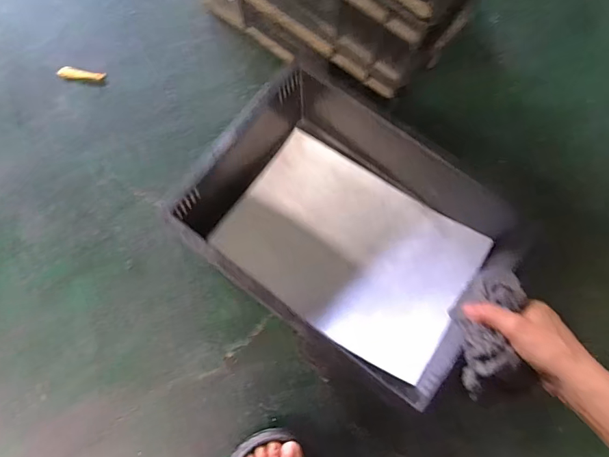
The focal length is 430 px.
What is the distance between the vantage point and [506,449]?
525 millimetres

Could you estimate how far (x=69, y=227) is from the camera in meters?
0.56

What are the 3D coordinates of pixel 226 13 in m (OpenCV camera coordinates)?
(-0.110, -0.305, 0.603)

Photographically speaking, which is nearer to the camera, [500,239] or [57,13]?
[500,239]

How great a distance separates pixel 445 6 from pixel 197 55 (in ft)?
1.22

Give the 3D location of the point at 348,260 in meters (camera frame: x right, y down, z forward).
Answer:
(0.056, 0.040, 0.537)

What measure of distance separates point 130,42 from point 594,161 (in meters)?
0.69

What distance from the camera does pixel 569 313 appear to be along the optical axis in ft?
1.95

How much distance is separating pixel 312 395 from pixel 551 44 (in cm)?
61.9

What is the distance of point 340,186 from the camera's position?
0.56 metres

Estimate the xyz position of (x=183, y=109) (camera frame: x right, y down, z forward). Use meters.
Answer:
(-0.172, -0.169, 0.602)

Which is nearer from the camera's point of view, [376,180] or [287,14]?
[287,14]

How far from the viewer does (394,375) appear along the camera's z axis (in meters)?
0.46

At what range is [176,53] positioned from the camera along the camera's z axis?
620 millimetres

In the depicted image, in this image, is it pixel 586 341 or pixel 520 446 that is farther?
pixel 586 341

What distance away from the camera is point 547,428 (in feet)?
1.73

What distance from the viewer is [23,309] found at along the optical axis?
530 mm

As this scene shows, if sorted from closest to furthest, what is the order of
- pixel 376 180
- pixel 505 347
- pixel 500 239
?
pixel 505 347, pixel 500 239, pixel 376 180

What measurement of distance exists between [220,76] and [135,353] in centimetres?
39.5

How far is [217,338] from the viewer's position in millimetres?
537

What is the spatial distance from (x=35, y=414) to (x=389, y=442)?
0.43m

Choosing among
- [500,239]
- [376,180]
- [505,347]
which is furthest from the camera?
[376,180]

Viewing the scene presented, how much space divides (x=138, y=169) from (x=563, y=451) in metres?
0.65
